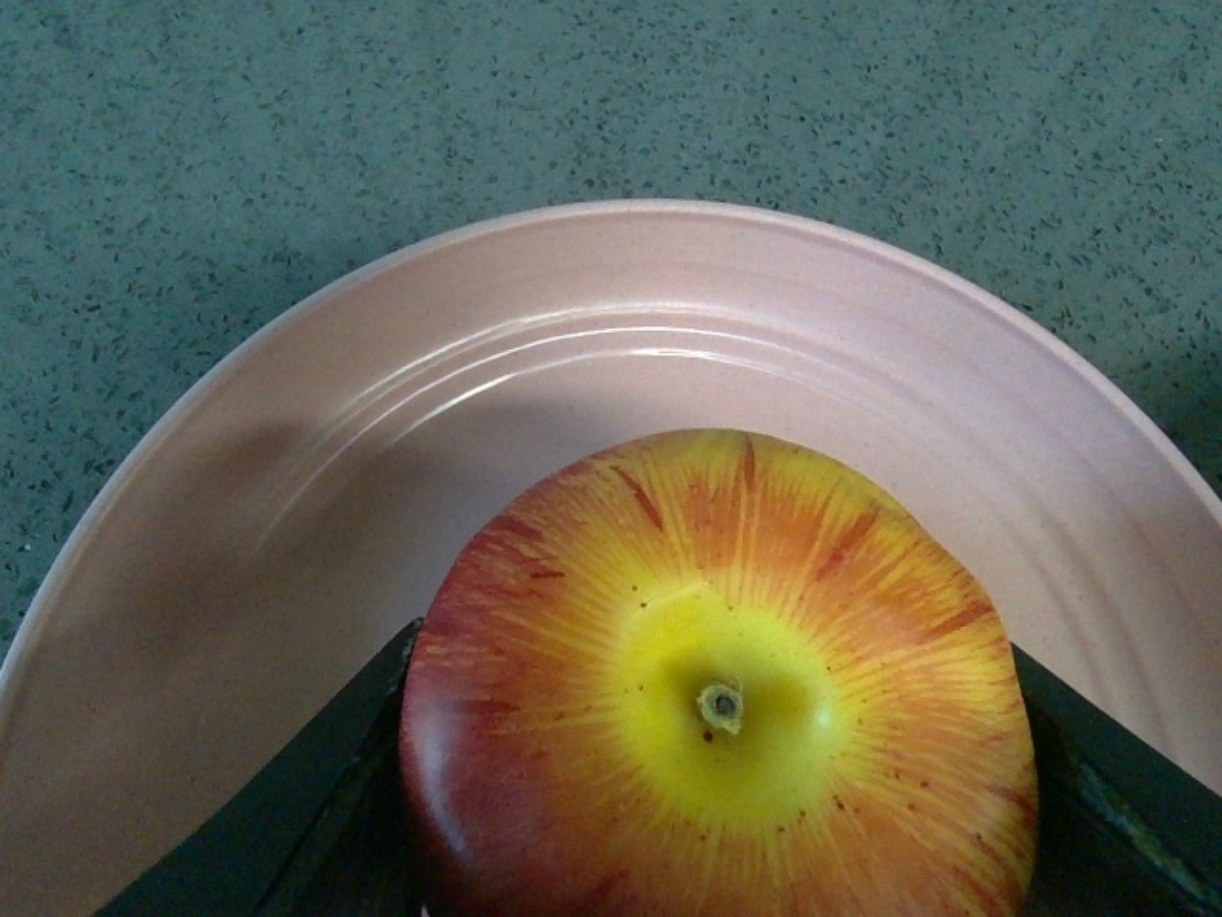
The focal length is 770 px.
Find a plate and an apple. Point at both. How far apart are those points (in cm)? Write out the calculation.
Plate: pixel (294, 511), depth ≈ 13.5 cm
Apple: pixel (711, 686), depth ≈ 7.2 cm
Gap across the image ≈ 6.7 cm
Depth gap = 13.5 − 7.2 = 6.3 cm
Straight-line distance = √(gap across the image² + depth gap²) = √(6.7² + 6.3²) = 9.2 cm
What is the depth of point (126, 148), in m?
0.18
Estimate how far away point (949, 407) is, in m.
0.14
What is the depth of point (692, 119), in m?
0.20
